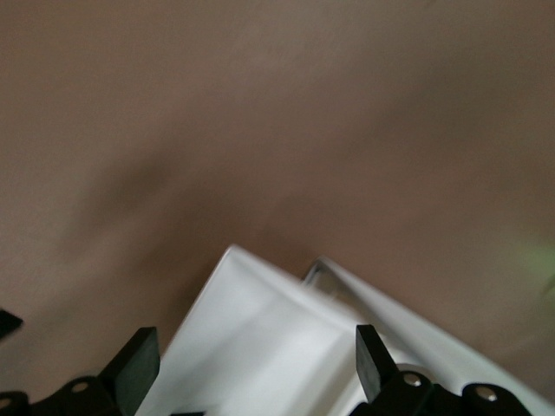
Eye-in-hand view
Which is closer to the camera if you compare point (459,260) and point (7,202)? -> Point (7,202)
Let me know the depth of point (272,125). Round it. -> Approximately 43 cm
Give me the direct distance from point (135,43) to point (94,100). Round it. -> Approximately 8 cm
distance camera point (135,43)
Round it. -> Approximately 38 cm
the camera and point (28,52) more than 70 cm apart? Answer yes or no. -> No
